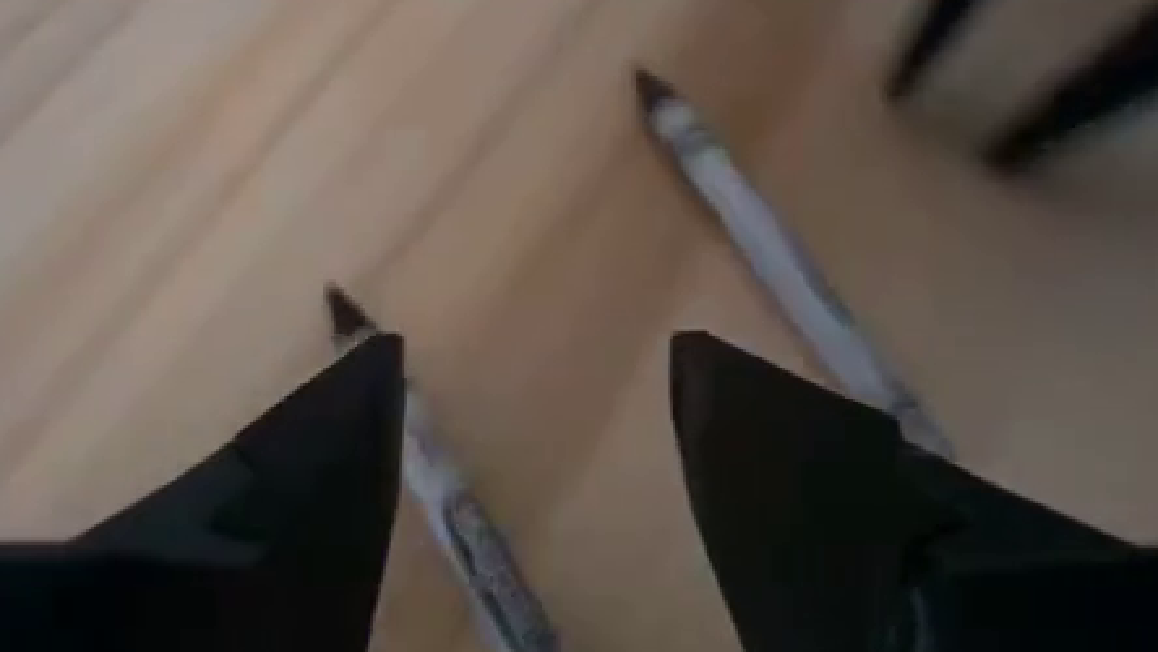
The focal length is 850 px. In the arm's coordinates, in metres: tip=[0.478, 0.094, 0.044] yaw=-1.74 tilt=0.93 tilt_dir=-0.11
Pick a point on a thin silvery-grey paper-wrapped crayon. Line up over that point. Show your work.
Thin silvery-grey paper-wrapped crayon: pixel (449, 509)
Going straight down, the gripper lands at: (556, 469)
Gap right in the image ≈ -0.018 m
Gap up in the image ≈ -0.006 m
Image right, in the arm's axes = (cos(yaw), sin(yaw)) = (cos(-1.74), sin(-1.74)) = (-0.168, -0.986)
Image up, in the arm's axes = (-sin(yaw), cos(yaw)) = (0.986, -0.168)
Move = gap right × image right + gap up × image up = -0.018 × (-0.168, -0.986) + (-0.006) × (0.986, -0.168) = (-0.003, 0.019) m
New position = tip + move = (0.478, 0.094) + (-0.003, 0.019) = (0.475, 0.113) m
Distance to move = √((-0.003)² + 0.019²) = 0.019 m
Lined up already (within 0.02 m)? 0.019 < 0.02, so yes
